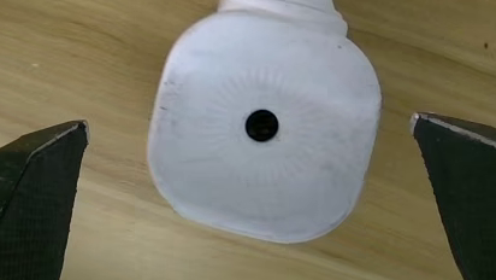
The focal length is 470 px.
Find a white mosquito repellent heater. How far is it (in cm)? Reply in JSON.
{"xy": [267, 128], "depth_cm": 10.4}
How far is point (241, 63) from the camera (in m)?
0.103
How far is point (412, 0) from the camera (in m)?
0.148
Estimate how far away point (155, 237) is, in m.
0.158
